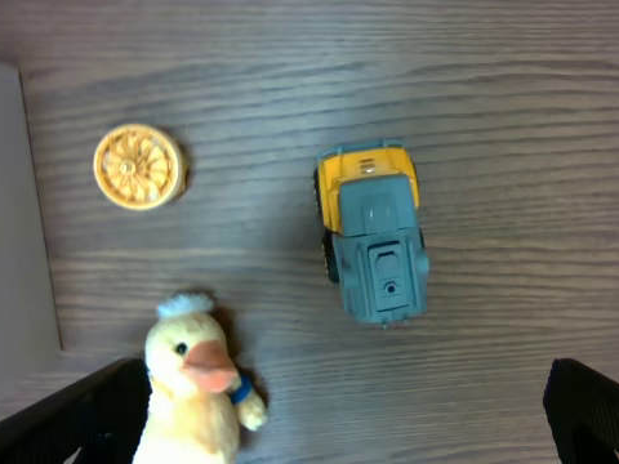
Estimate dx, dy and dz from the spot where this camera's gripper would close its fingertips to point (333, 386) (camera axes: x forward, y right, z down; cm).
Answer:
(21.4, 1.1, 7.9)

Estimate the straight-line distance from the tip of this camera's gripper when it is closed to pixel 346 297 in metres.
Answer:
0.150

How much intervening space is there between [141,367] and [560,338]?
30.8 centimetres

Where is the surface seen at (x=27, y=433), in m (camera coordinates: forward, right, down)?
(0.065, -0.042, 0.030)

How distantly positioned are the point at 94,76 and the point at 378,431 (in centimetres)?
31.5

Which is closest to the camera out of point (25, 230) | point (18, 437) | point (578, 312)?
point (18, 437)

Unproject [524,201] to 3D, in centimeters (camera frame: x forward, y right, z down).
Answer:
(28.2, 15.1, -2.1)

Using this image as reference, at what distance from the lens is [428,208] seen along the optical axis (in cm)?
28.4

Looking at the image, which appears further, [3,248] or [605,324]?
[605,324]

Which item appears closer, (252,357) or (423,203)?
(423,203)

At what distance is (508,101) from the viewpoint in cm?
27.1

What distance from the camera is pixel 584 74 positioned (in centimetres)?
26.7

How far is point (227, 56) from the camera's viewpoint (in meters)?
0.270

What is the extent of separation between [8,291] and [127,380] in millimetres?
210

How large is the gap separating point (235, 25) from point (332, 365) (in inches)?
9.45

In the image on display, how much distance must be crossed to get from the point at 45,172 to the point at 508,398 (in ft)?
1.199

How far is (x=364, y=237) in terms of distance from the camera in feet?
0.722

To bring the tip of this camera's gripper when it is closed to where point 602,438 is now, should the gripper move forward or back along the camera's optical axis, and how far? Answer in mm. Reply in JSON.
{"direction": "back", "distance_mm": 24}

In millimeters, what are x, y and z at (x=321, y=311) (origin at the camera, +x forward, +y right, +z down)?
(298, 9, 56)

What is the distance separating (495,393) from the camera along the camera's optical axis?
0.308m

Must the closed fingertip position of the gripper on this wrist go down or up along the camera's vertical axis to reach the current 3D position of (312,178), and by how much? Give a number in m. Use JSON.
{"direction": "up", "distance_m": 0.070}

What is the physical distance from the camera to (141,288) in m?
0.297

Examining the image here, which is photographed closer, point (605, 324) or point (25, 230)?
point (25, 230)

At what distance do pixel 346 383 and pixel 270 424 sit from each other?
65 millimetres

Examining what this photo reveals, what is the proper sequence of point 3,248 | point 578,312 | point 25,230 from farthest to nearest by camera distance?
point 578,312
point 25,230
point 3,248

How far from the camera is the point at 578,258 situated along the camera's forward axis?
0.289 meters

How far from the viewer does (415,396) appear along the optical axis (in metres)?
0.309
